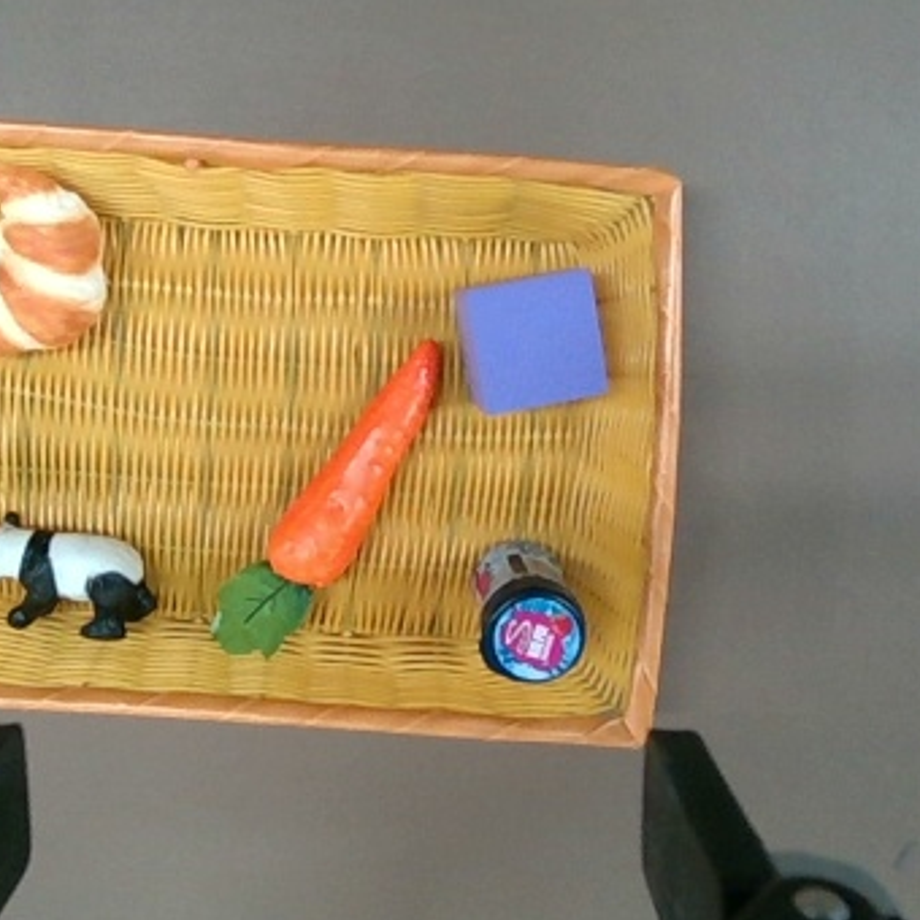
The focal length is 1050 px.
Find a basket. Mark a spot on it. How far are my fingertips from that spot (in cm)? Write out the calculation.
Where the fingertips would meet: pixel (335, 792), depth ≈ 16.4 cm
Basket: pixel (280, 274), depth ≈ 55.3 cm
Forward = object depth - fingertip depth = 55.3 - 16.4 = 38.9 cm
Right of the fingertips ≈ -5.3 cm
Down from the fingertips ≈ -12.6 cm
Distance = √(forward² + right² + down²) = √(38.9² + (-5.3)² + (-12.6)²) = 41.2 cm
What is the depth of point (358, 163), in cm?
49.1
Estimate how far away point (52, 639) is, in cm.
54.8
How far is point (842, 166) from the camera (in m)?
0.559
